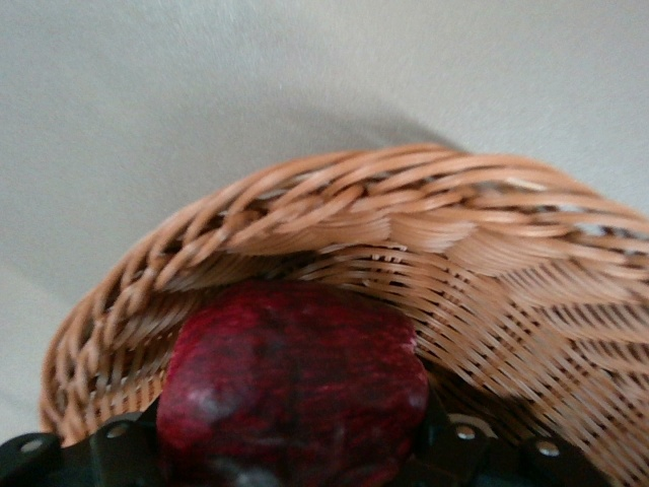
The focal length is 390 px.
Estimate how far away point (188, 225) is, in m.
0.107
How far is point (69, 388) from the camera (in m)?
0.125
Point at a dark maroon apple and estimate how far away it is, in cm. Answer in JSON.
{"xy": [294, 386], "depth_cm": 10.6}
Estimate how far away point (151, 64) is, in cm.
15.6
